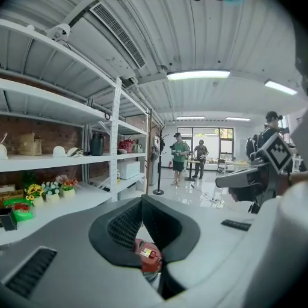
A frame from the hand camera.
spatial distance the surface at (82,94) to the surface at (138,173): 1.60 metres
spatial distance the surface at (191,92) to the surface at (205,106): 1.21 metres
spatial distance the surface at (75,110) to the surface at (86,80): 0.49 metres
